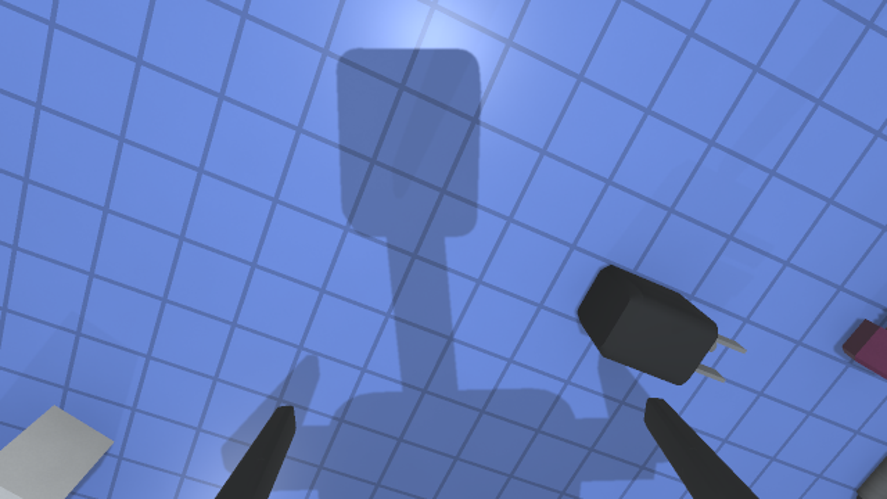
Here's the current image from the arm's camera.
<question>Quick one: fingertip distance to the charger at <649, 327> (centimetres)?</question>
<answer>6.3 cm.</answer>
<question>How far left or right of the fingertips is the spot at pixel <548, 345> (centimetres)?</question>
<answer>3.4 cm right.</answer>
<question>State the lateral offset of the spot at pixel <306, 351> with respect to the gripper tips. In centimetres, please.</question>
<answer>6.1 cm left.</answer>
<question>Compute the lateral displacement of the spot at pixel <639, 212> from the center of the fingertips. In centimetres, please.</question>
<answer>6.4 cm right.</answer>
<question>What vertical jog, in the end effector's frame, puts the fingertips in line with the spot at pixel <639, 212> (centimetres)?</question>
<answer>4.9 cm up.</answer>
<question>How far does the hand need to go straight ahead to be even with the spot at pixel <548, 345> (centimetres)?</question>
<answer>4.9 cm.</answer>
